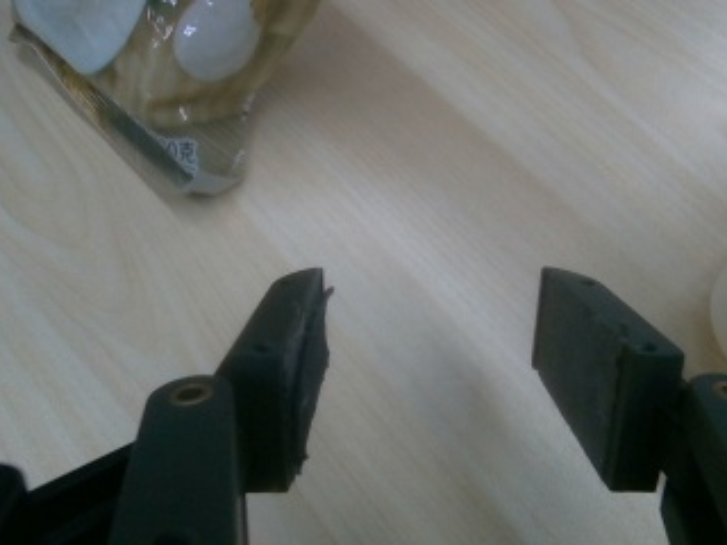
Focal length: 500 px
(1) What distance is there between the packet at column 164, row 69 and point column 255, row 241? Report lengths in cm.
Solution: 6 centimeters
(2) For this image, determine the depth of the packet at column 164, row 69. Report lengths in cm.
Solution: 14 centimeters
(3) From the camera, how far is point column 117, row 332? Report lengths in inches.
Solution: 6 inches
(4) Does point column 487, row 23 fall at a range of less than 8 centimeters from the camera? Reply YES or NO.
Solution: NO
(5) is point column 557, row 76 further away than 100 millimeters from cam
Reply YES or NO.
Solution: YES
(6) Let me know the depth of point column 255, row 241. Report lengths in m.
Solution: 0.16 meters
